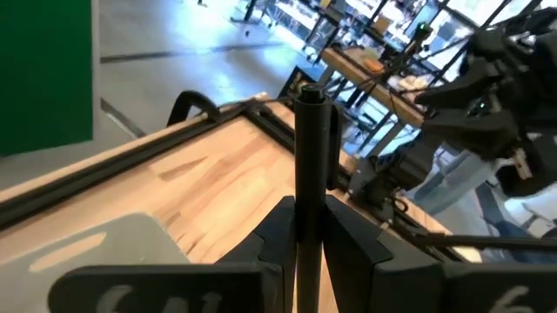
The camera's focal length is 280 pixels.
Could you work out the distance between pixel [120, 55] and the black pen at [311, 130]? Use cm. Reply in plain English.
Going straight from pixel [120, 55] to the black pen at [311, 130] covers 241.5 centimeters.

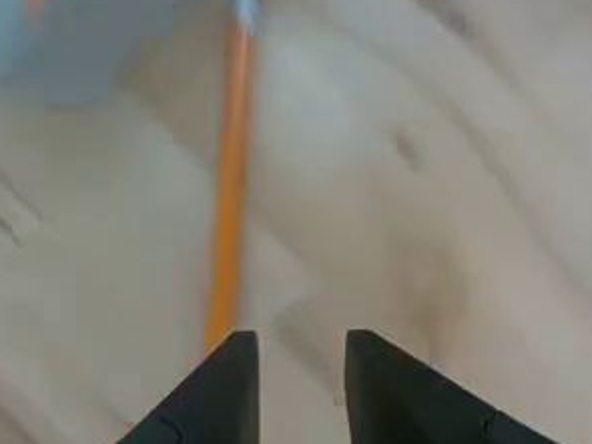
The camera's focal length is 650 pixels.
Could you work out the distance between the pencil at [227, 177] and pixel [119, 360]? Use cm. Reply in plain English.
Going straight from the pencil at [227, 177] to pixel [119, 360] covers 6.4 centimeters.

